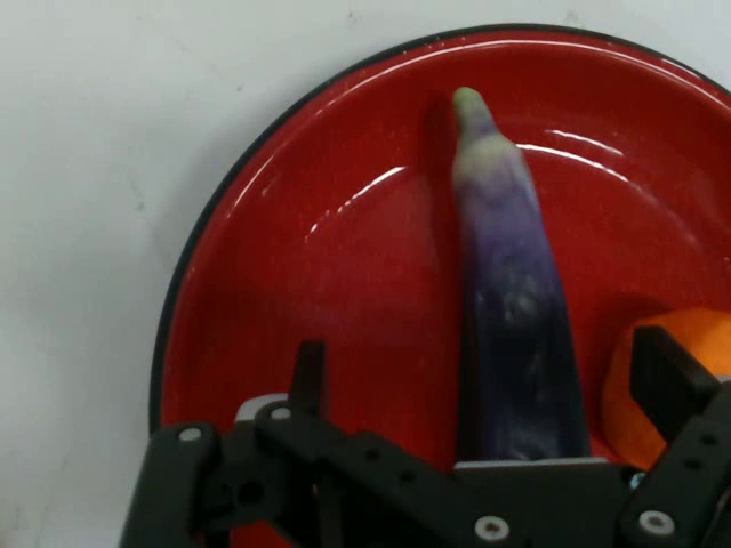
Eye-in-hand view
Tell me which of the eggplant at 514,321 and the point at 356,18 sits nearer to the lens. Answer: eggplant at 514,321
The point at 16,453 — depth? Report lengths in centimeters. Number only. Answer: 22.9
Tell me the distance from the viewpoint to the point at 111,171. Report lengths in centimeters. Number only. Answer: 24.5
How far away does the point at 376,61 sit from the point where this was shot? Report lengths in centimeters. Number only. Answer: 21.5
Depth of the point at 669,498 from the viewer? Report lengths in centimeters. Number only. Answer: 9.8
